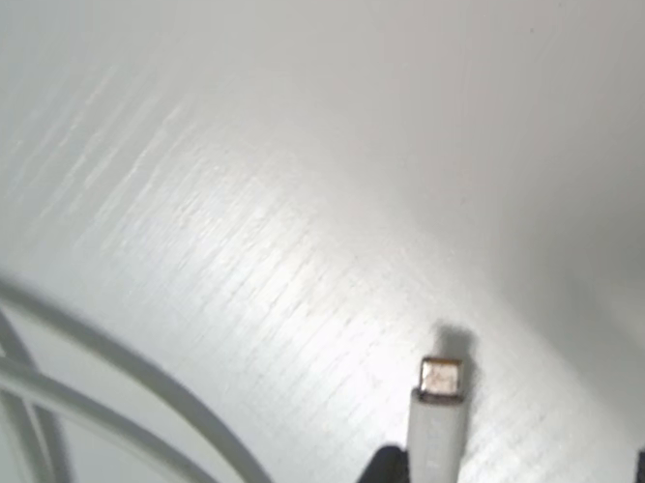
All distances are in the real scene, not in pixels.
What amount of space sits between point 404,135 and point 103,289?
0.072m

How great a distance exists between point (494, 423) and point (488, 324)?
19 mm

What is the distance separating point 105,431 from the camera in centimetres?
16.1

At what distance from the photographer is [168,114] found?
144mm

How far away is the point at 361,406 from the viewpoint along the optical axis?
145 millimetres

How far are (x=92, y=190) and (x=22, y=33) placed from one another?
1.30 inches

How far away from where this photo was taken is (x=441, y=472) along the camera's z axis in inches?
5.55

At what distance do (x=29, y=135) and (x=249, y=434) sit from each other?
0.241ft

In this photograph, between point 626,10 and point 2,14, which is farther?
point 2,14

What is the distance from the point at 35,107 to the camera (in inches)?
6.10

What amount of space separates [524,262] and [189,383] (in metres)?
0.075

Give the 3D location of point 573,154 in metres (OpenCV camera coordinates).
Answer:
(0.046, -0.014, 0.115)

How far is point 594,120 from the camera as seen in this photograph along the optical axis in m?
0.112

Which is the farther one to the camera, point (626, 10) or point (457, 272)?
point (457, 272)

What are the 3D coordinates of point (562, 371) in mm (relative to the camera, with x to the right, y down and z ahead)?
(47, 24, 127)

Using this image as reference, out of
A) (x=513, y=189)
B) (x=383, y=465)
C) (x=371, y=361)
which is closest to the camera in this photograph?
(x=383, y=465)

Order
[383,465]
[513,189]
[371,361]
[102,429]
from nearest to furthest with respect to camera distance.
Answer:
[383,465], [513,189], [371,361], [102,429]

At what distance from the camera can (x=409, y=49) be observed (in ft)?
0.400

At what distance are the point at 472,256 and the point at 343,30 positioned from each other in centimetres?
4.8

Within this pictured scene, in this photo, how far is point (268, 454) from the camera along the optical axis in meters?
0.155

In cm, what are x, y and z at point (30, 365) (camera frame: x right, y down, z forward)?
(-5.7, 2.2, 17.0)

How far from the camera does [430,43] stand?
0.393 ft

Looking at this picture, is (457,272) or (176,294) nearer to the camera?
(457,272)
